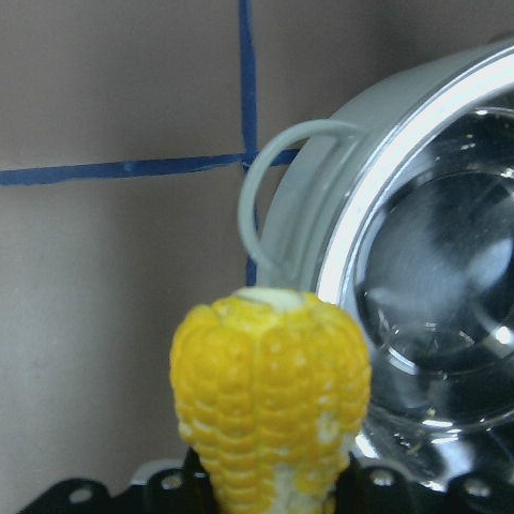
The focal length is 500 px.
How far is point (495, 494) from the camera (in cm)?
10.3
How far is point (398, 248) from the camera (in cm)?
31.5
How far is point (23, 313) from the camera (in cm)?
32.4
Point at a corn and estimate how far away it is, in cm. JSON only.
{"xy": [270, 363], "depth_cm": 11.0}
